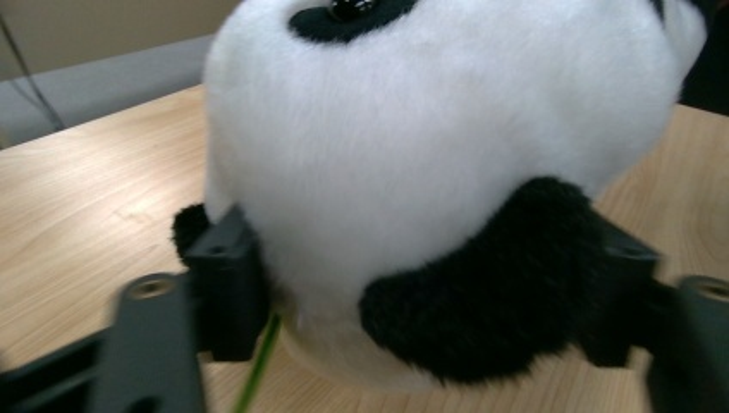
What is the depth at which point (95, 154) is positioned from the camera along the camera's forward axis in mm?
298

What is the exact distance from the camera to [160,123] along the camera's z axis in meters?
0.340

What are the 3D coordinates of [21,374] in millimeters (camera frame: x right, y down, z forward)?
(-56, 27, 60)

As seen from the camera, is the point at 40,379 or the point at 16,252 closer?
the point at 40,379

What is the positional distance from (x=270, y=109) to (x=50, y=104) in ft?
5.811

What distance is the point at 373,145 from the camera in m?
0.078

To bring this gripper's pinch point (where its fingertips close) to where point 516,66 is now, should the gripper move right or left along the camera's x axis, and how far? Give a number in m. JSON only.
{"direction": "right", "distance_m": 0.022}

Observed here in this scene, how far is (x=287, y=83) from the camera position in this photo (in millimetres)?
85

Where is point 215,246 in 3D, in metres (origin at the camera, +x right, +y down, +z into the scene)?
(-0.030, 0.008, 0.074)

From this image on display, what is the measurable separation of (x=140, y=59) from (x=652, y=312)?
2202mm

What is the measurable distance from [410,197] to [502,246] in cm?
2.1

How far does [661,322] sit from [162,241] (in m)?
0.243

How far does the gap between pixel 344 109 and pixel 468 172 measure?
3.0 cm

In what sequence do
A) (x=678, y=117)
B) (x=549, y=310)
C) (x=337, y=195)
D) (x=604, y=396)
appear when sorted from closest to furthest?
(x=549, y=310) → (x=337, y=195) → (x=604, y=396) → (x=678, y=117)

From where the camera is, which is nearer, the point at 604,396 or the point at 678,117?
the point at 604,396

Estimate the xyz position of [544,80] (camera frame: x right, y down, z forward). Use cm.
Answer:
(3.8, -2.7, 7.8)

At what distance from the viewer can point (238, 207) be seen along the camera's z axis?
0.083 meters

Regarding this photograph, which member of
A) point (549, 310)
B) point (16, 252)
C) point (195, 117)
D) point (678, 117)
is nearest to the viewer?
point (549, 310)

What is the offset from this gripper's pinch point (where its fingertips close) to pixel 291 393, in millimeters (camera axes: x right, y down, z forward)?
(-43, 81, 55)

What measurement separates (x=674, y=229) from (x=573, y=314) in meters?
0.277

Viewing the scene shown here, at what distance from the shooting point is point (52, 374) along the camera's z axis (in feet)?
0.203

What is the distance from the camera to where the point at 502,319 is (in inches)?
2.89

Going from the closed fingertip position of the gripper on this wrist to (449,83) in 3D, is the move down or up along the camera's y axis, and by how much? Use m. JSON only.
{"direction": "up", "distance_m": 0.028}

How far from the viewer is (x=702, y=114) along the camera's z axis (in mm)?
412

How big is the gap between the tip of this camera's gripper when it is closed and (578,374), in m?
0.139

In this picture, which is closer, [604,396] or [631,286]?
[631,286]

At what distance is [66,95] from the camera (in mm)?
1443
